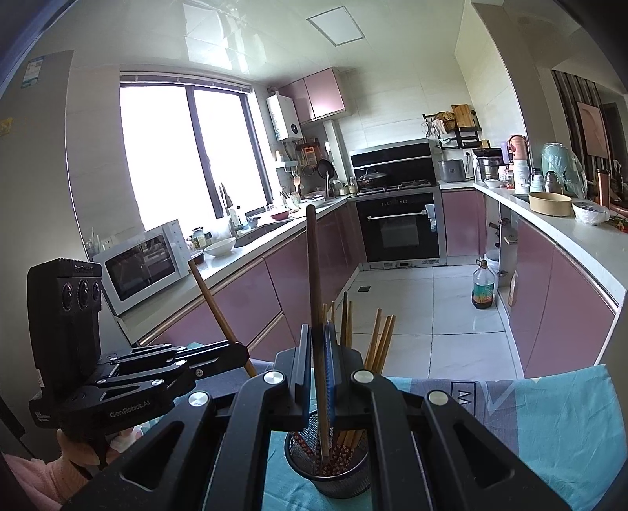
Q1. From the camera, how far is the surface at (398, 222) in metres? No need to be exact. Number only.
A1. 2.1

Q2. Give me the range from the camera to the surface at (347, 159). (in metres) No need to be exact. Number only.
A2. 2.5

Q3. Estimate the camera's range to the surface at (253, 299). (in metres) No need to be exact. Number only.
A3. 1.1

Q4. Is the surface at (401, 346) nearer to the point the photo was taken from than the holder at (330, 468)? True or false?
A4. False.

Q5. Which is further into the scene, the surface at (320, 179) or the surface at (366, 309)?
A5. surface at (320, 179)

